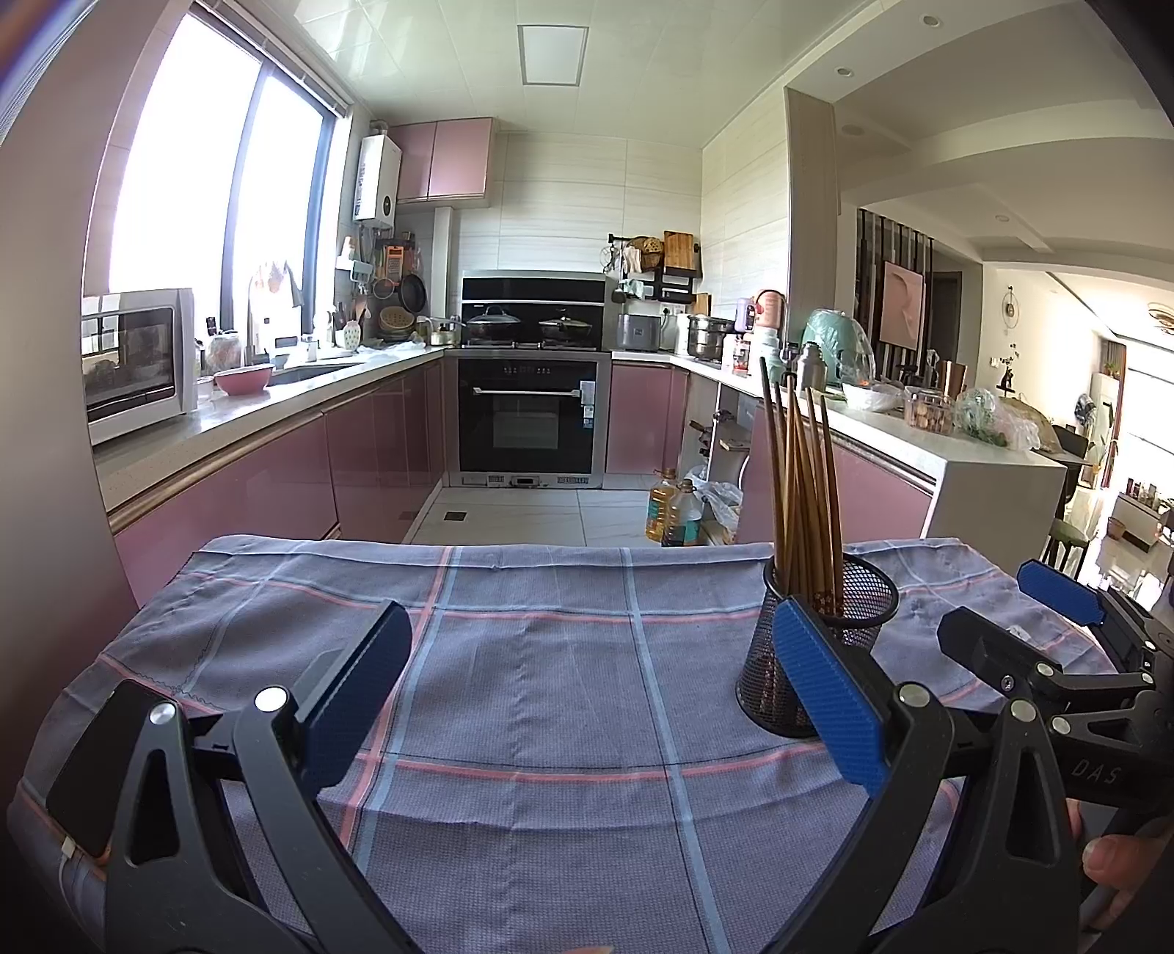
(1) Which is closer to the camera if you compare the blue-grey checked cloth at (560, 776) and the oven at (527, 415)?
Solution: The blue-grey checked cloth is closer to the camera.
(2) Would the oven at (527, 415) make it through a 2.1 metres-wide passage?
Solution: yes
